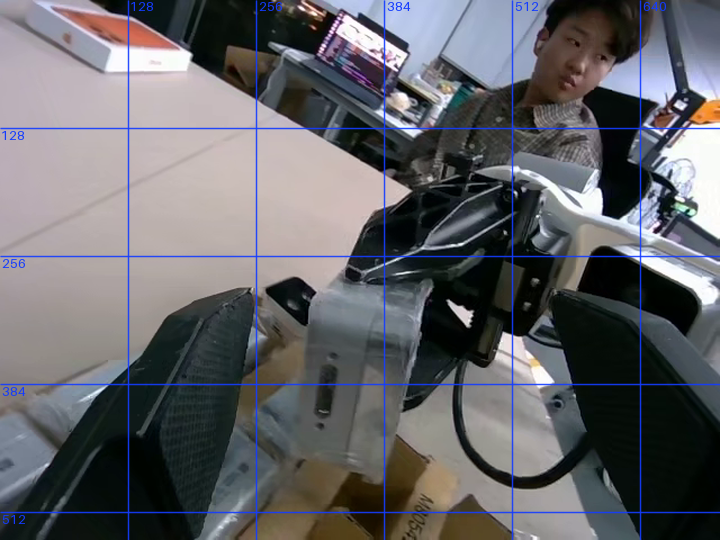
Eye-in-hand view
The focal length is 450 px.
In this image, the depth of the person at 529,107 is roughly 99.4 cm.
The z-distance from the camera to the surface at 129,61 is 49.8 cm.
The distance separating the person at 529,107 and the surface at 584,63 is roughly 13.6 cm.
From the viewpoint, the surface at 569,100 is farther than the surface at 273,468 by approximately 80.4 cm.
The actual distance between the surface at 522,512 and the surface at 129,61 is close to 57.5 cm.
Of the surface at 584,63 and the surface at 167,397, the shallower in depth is the surface at 167,397.
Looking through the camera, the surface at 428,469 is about 20.2 cm away.
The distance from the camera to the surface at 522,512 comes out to 26.5 cm.
